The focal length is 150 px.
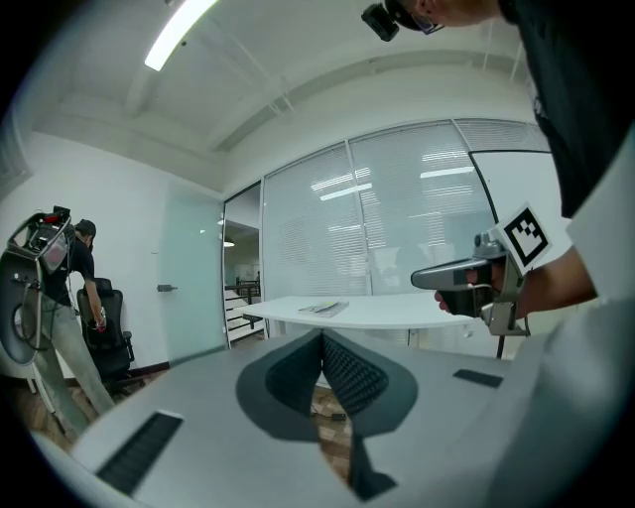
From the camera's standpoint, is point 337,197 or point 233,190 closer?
point 337,197

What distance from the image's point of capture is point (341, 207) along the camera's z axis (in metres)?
1.24

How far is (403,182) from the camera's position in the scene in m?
1.01

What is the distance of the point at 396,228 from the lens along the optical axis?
1.02 metres

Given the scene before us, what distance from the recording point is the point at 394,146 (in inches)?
41.36

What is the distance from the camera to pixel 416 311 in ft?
1.92

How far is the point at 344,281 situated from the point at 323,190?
84.5cm

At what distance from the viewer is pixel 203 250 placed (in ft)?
5.77

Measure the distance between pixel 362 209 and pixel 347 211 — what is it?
126mm

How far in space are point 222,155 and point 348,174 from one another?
2.41 metres

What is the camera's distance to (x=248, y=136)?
2.00 meters

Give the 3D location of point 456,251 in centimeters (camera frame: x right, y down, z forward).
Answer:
(95.2, -1.9, 81.3)

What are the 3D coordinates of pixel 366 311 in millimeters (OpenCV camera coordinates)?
(238, 281, 695)

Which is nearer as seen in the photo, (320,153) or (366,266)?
(366,266)

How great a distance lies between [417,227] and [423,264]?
26.5 cm

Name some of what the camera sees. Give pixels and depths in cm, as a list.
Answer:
- book (323,309): 72.0 cm

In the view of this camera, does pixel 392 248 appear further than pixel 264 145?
No

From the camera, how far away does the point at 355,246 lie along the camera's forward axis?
45.68 inches
